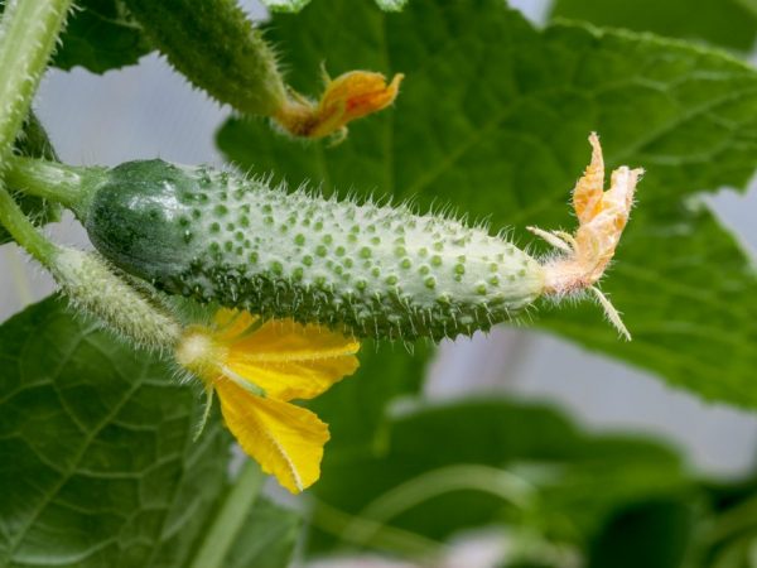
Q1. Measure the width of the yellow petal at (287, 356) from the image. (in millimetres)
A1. 14 mm.

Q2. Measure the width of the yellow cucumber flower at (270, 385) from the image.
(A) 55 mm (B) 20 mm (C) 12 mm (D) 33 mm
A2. D

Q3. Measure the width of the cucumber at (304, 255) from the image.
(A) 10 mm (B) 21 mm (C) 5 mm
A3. B

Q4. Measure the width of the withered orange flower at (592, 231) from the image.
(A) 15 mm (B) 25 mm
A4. A

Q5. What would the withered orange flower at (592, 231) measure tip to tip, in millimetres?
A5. 26 mm.

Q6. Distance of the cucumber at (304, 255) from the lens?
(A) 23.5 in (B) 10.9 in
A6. B

